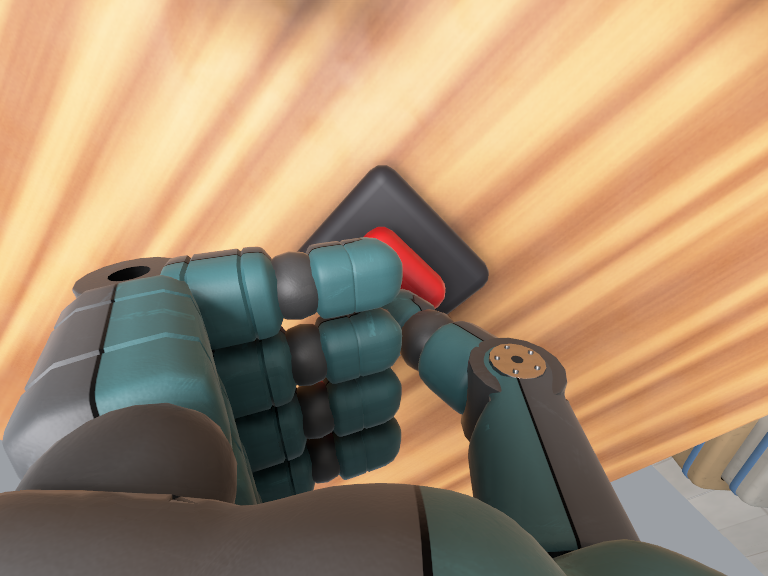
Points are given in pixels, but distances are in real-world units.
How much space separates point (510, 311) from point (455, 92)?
144 mm

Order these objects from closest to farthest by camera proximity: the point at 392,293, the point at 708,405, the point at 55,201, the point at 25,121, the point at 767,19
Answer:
the point at 392,293 < the point at 767,19 < the point at 25,121 < the point at 55,201 < the point at 708,405

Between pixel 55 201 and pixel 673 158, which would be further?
pixel 55 201

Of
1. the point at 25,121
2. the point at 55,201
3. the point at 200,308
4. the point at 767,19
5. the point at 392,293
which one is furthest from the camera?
the point at 55,201

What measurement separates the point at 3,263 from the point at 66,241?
2.37 inches

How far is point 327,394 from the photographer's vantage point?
0.131m

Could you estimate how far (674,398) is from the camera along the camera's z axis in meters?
0.263

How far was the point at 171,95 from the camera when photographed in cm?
18.6

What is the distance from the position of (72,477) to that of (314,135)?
18.7 cm

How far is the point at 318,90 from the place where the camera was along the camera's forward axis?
0.181 m

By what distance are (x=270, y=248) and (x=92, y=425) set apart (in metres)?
0.189

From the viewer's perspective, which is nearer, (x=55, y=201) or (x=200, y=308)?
(x=200, y=308)

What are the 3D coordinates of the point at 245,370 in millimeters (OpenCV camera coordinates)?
(-43, 26, 103)

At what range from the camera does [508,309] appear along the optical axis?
0.773 ft

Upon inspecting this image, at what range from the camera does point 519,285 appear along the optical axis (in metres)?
0.226

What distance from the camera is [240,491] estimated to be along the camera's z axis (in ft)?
0.230

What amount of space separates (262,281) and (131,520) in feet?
0.214

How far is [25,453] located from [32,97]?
0.249m

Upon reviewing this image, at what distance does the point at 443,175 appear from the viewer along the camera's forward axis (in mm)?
197

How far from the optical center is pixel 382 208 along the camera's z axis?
186mm

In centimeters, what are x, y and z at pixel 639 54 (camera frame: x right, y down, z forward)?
(12.7, -11.6, 16.5)

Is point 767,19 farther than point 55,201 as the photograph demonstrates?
No

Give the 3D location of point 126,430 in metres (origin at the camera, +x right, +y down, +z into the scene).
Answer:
(-0.035, 0.019, 0.045)
